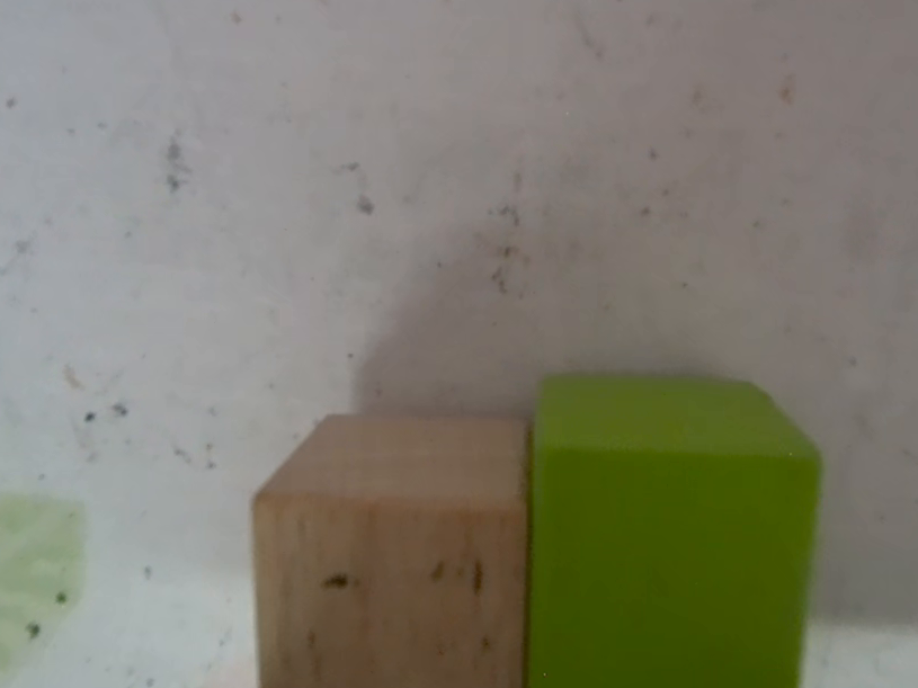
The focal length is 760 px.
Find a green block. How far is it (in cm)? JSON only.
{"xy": [675, 475], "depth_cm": 7.8}
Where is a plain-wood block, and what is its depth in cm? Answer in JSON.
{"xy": [390, 517], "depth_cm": 8.0}
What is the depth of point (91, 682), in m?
0.12
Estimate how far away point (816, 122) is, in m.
0.10
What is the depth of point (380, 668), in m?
0.08
